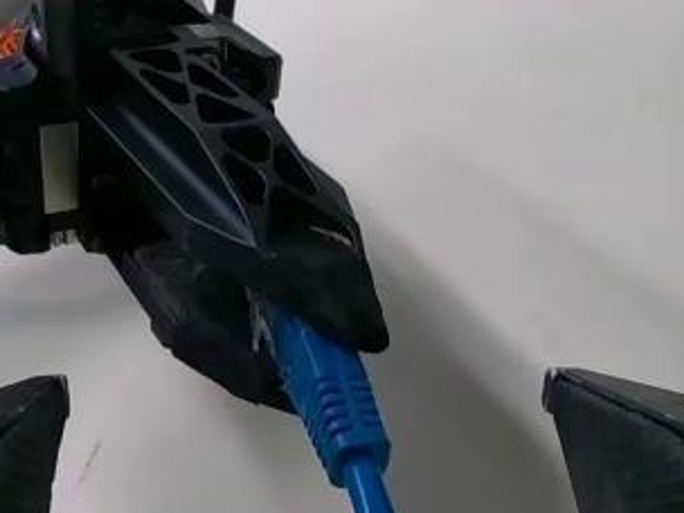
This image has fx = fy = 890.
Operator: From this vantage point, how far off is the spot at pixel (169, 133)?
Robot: about 147 mm
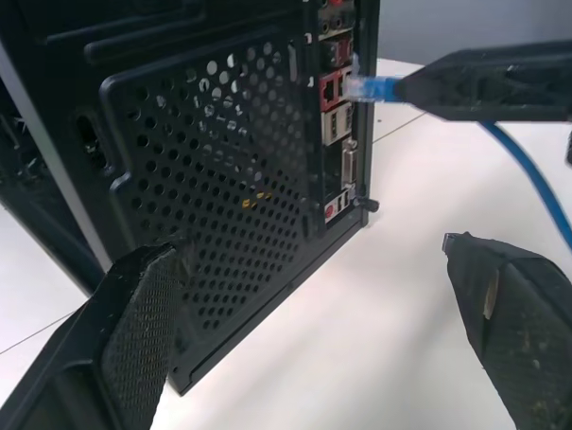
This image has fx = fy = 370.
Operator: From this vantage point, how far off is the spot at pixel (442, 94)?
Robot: about 150 mm
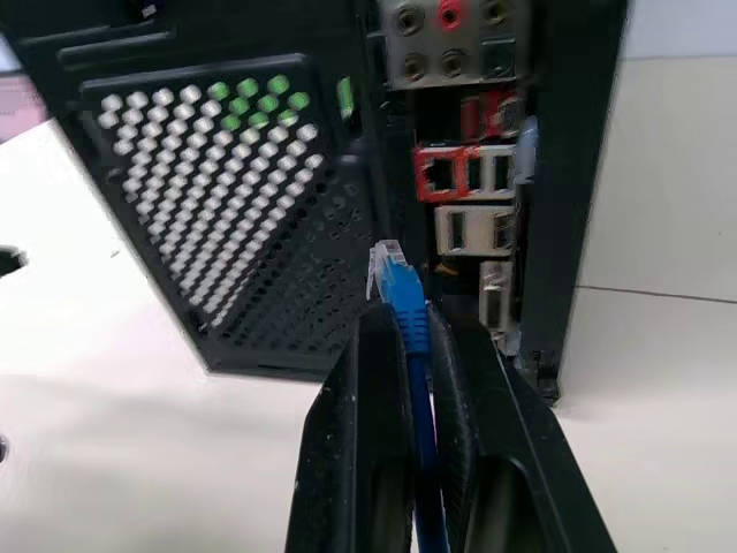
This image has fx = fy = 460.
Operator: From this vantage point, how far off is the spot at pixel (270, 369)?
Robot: about 243 mm
